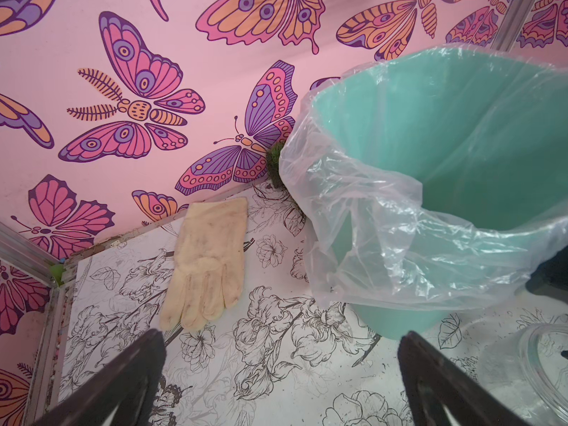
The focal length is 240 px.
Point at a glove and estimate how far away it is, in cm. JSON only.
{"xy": [207, 265], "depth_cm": 42.9}
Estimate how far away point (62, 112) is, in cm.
36.5
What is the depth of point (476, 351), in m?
0.31
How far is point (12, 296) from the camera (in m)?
0.41
